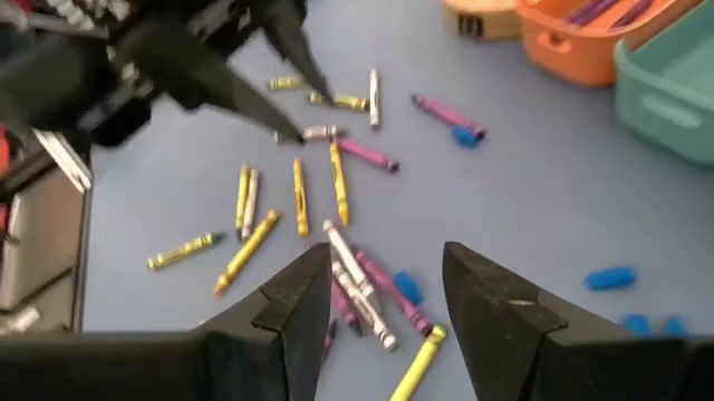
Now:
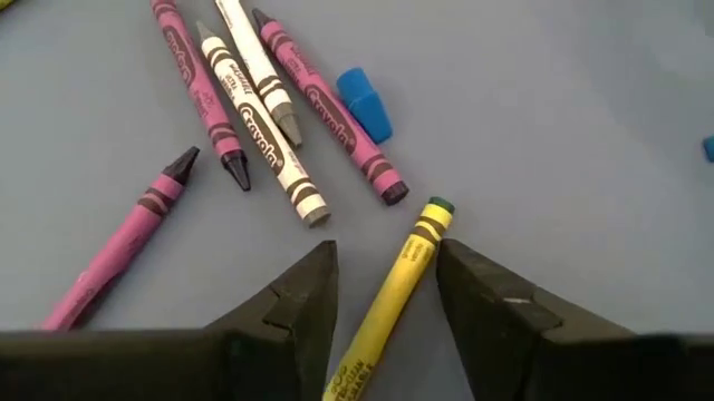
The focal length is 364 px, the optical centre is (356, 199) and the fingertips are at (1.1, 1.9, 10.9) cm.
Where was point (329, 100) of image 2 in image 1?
[391, 288]
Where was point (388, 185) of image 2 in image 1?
[423, 326]
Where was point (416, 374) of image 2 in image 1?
out of view
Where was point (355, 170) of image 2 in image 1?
[408, 321]
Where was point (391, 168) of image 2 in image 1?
[423, 317]
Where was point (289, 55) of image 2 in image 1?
[370, 267]
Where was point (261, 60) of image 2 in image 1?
[358, 273]
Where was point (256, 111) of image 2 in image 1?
[359, 298]
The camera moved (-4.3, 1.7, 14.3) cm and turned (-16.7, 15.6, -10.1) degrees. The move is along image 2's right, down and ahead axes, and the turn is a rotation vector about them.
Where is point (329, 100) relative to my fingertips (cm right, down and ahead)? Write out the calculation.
Match in image 1: (391, 288)
Lens distortion: small
With the camera's turn undone = (391, 288) rotated by (16.7, -15.6, 10.1) degrees = (285, 176)
Shift in y = 176 - 100 = 76 px
Pixels from centre = 176 - 199 = -23 px
Depth = (focal length * move down - pixels from centre * move ahead) / shift = (364 * 1.7 - (-23) * 14.3) / 76 = (618.8 - (-328.9)) / 76 = 947.7 / 76 = 12.5 cm
Right of the camera = (x - centre x) * depth / focal length = (329 - 356) * 12.5 / 364 = -0.9 cm
Down from the camera = (y - centre y) * depth / focal length = (100 - 199) * 12.5 / 364 = -3.4 cm
Offset = (right, down, depth) - fingertips = (-0.9, -3.4, 12.5) - (1.1, 1.9, 10.9) = (-2.0, -5.3, 1.6) cm
Between the fingers? no
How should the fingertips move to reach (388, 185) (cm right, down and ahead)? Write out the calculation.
Match in image 1: (423, 326)
Lens distortion: small
With the camera's turn undone = (423, 326) rotated by (16.7, -15.6, 10.1) degrees = (309, 215)
Shift in x = 309 - 388 = -79 px
Pixels from centre = 309 - 356 = -47 px
Depth = (focal length * move right - pixels from centre * move ahead) / shift = (364 * (-4.3) - (-47) * 14.3) / (-79) = (-1565.2 - (-672.1)) / (-79) = -893.1 / (-79) = 11.3 cm
Right of the camera = (x - centre x) * depth / focal length = (388 - 356) * 11.3 / 364 = 1.0 cm
Down from the camera = (y - centre y) * depth / focal length = (185 - 199) * 11.3 / 364 = -0.4 cm
Offset = (right, down, depth) - fingertips = (1.0, -0.4, 11.3) - (1.1, 1.9, 10.9) = (-0.1, -2.3, 0.4) cm
Between the fingers? no
